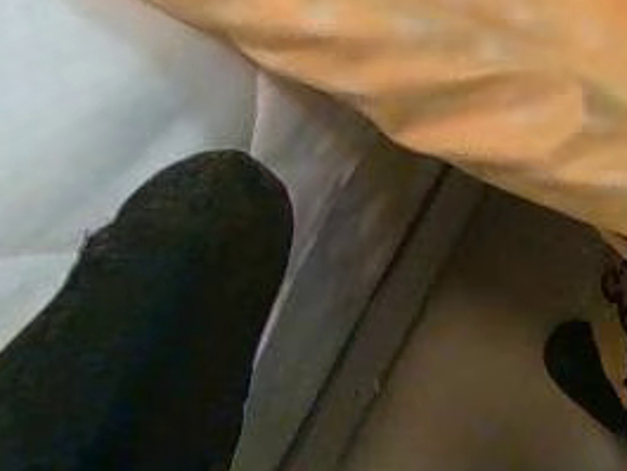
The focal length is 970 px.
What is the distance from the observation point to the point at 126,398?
70 millimetres

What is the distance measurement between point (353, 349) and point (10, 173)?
1.015 feet

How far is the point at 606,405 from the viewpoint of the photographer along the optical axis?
2.705 feet

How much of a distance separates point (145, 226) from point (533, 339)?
2.616 ft

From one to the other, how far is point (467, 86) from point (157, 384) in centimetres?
24.1

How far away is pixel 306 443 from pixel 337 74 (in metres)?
0.31

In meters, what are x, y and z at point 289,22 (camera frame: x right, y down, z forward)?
(-0.007, -0.064, 0.295)

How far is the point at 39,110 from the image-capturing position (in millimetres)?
281

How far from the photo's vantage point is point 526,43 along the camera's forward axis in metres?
0.30

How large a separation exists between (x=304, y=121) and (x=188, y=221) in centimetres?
24.5

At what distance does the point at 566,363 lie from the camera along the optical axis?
0.83 m

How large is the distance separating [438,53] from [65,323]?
9.45 inches

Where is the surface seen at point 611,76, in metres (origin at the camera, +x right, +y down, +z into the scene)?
(0.094, -0.049, 0.297)

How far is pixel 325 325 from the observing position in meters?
0.45

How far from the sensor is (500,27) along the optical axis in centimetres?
30.3

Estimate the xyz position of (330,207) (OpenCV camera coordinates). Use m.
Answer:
(0.007, -0.010, 0.362)

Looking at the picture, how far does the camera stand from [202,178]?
0.10 meters

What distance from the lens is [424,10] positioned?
30.1 cm
